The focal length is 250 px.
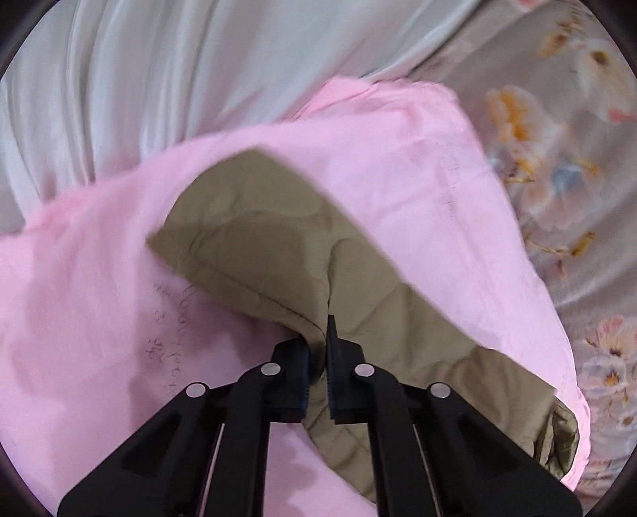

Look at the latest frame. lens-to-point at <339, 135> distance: 212 mm.
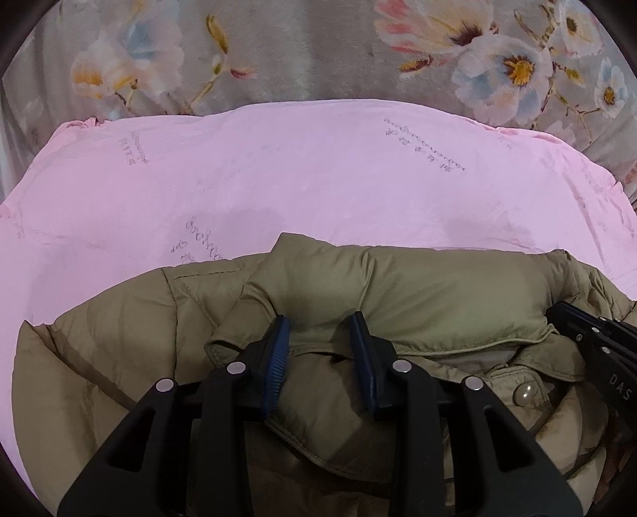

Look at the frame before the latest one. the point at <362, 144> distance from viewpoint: 216 mm.
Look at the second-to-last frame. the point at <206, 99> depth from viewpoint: 158 mm.
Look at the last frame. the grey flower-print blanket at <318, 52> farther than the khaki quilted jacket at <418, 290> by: 134 mm.
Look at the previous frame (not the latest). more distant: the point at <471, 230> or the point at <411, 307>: The point at <471, 230>.
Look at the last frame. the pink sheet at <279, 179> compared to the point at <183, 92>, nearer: The pink sheet at <279, 179>.
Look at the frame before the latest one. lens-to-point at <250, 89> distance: 180 mm.
